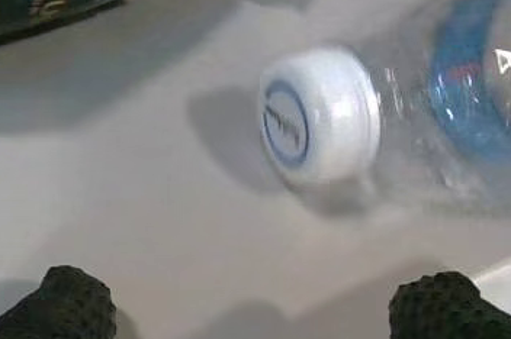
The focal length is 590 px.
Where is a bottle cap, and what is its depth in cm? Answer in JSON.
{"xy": [318, 116], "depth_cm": 12.8}
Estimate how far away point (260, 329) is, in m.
0.13
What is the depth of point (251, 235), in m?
0.14
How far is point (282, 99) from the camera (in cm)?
13.8
